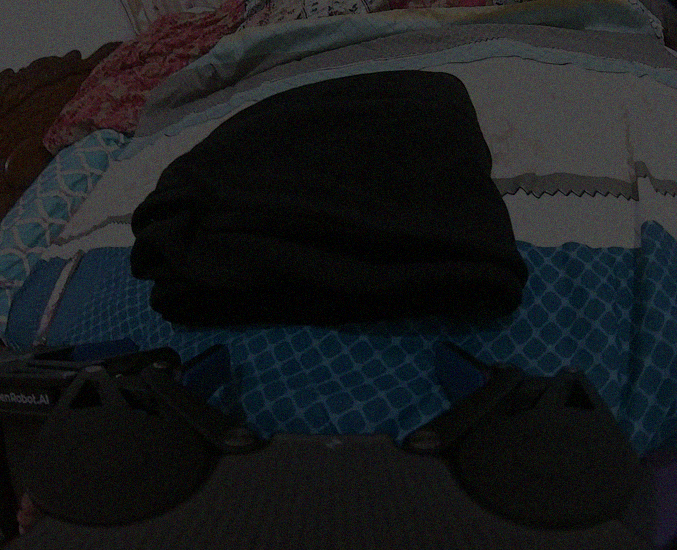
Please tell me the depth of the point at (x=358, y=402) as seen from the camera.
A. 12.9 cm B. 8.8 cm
A
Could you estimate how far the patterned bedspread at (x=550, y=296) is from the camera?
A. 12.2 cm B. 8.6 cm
A
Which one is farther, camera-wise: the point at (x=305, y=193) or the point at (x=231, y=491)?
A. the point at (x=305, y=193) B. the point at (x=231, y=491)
A
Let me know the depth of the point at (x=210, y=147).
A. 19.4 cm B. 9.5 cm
A
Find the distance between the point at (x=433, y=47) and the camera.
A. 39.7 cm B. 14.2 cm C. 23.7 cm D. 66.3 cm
A
